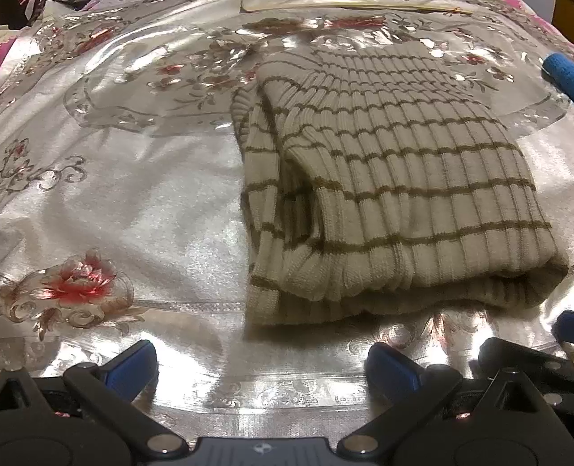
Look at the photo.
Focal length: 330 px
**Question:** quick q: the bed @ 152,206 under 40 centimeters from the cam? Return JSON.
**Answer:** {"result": true}

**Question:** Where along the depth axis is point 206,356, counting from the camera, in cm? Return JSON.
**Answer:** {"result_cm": 16.0}

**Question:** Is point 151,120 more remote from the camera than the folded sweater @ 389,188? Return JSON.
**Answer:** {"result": true}

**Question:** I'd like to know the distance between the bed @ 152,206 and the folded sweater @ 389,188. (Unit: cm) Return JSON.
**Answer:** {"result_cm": 15.5}

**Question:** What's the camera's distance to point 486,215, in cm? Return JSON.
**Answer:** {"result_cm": 14.9}

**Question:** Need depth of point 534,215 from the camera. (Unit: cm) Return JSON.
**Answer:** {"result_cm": 14.6}

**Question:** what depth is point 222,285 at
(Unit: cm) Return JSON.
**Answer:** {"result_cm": 18.5}

